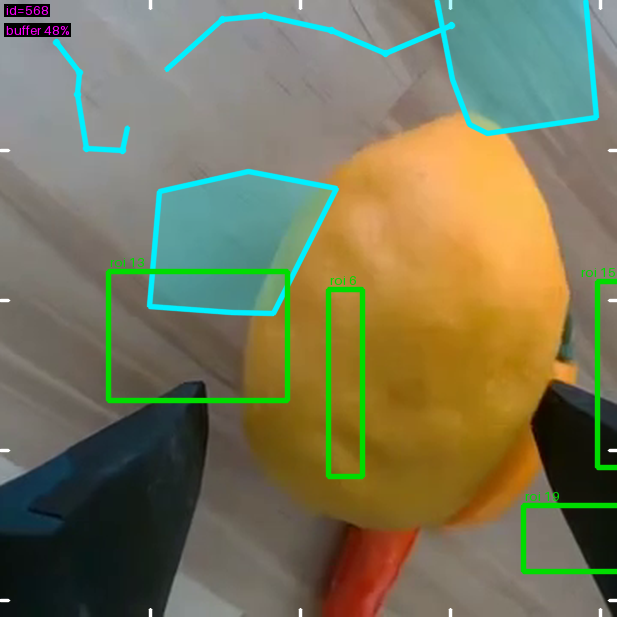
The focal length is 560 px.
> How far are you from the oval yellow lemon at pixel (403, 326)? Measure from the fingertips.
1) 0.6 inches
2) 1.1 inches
2)
